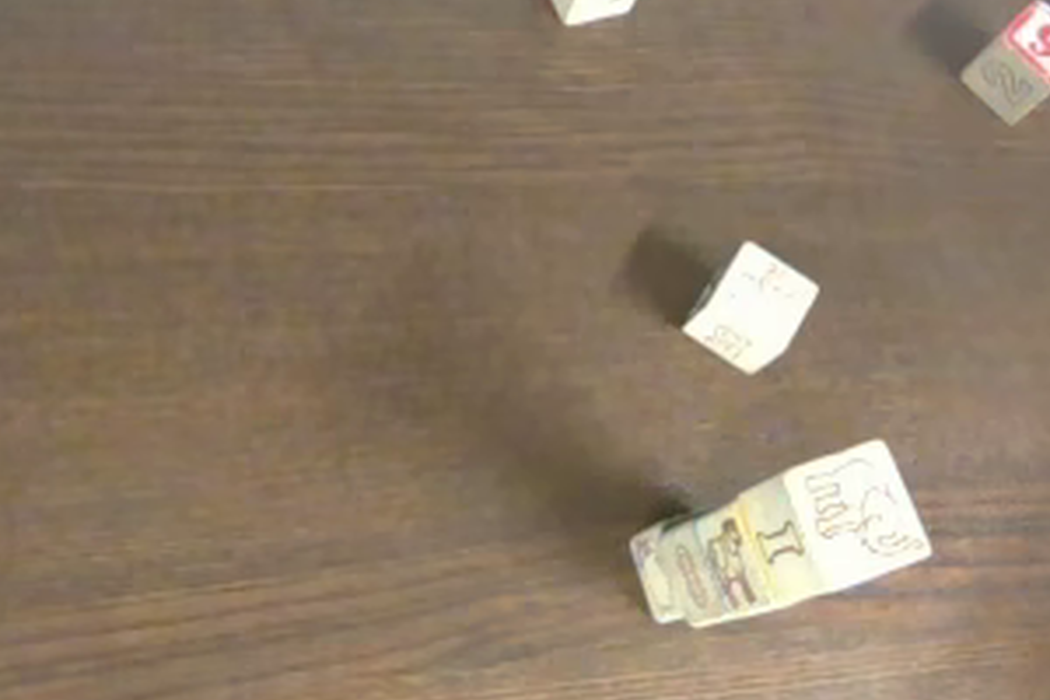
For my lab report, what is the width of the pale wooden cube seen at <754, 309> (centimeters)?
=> I'd put it at 3.2 cm.
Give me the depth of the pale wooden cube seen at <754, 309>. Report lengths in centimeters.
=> I'd estimate 39.1 cm.
